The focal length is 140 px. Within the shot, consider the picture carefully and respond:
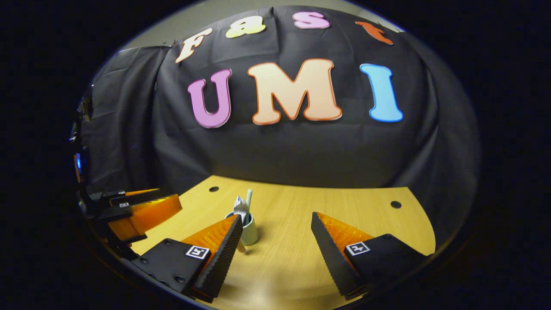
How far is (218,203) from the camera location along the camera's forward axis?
1.954 ft

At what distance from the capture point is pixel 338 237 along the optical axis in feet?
0.272

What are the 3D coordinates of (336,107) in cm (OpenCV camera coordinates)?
(23.0, -21.8, 45.9)

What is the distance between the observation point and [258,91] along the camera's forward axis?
50.0 centimetres

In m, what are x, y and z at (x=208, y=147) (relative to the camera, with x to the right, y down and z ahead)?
(-0.319, -0.056, 0.594)

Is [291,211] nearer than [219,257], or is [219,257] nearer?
[219,257]

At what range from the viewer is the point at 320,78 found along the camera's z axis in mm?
424

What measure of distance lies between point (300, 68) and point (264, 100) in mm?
211

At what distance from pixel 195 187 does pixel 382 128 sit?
1.023m

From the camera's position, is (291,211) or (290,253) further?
(291,211)

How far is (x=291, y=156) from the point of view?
594 mm

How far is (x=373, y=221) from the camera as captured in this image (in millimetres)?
374

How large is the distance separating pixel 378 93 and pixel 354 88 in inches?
4.32

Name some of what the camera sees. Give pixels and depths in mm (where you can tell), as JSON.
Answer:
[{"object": "toothpaste", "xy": [239, 207]}, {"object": "mug", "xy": [250, 232], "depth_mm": 334}]

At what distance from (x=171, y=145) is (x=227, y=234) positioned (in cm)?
69.2

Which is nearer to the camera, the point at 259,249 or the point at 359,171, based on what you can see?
the point at 259,249

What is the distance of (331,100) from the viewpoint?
1.480 ft

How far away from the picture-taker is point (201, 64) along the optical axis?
425 mm
